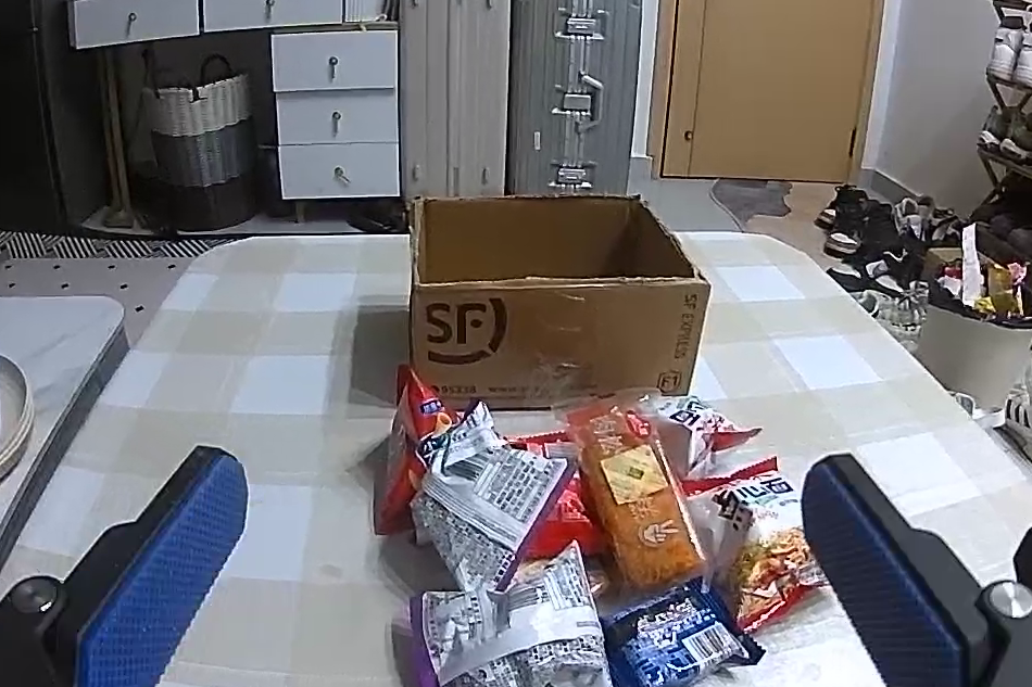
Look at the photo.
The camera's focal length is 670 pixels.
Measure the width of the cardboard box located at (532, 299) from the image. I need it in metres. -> Best guess: 0.229 metres.
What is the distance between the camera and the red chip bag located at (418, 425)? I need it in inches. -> 16.8 inches, roughly.
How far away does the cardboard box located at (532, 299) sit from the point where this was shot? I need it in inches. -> Around 19.3 inches.
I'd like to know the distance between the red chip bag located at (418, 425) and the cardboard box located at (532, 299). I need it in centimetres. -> It comes to 12.8 centimetres.
